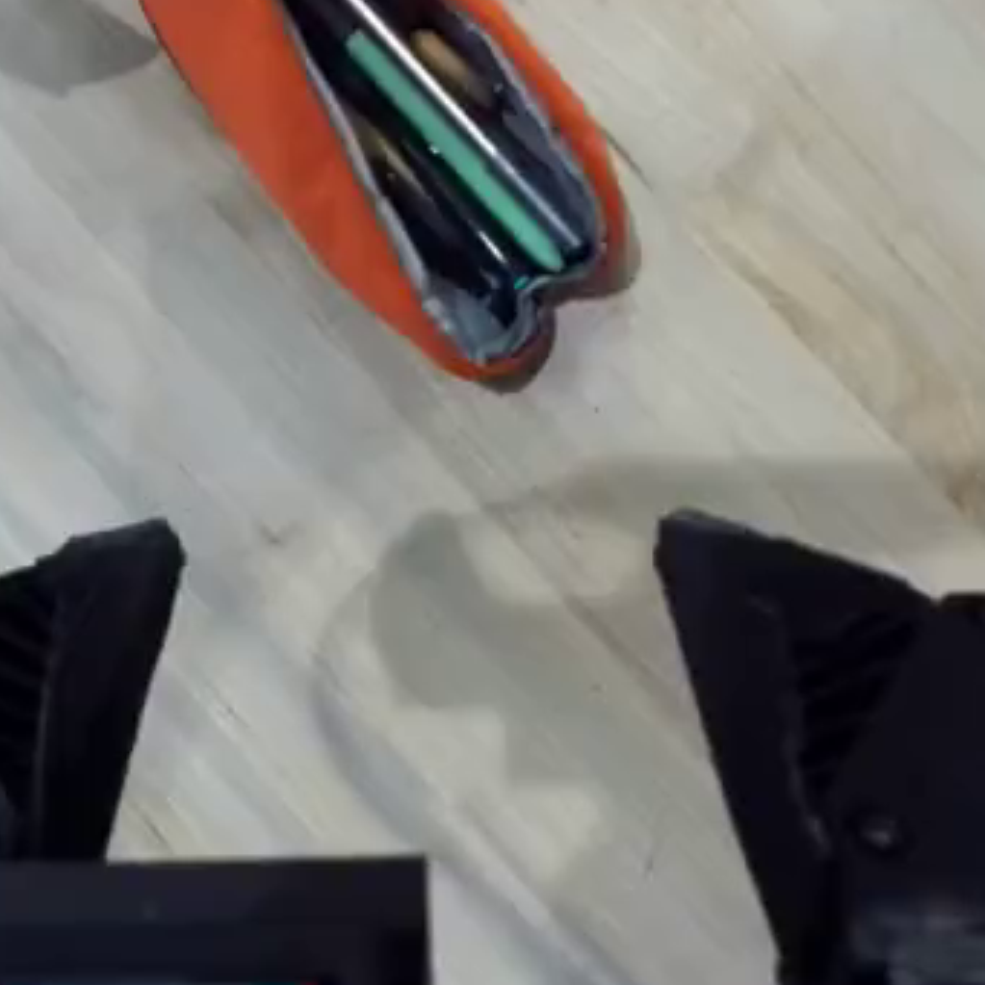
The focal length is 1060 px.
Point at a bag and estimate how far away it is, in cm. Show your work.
Location: (434, 171)
Edges: (283, 211), (509, 23)
Apparent size = √((509 - 283)² + (211 - 23)²) = 294 px
Actual size ≈ 10.3 cm
Depth = focal length × actual size / apparent size = 1060 × 10.3 / 294 = 37.1 cm
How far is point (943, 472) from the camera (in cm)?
40.2
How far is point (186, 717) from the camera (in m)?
0.451
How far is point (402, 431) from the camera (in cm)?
43.3
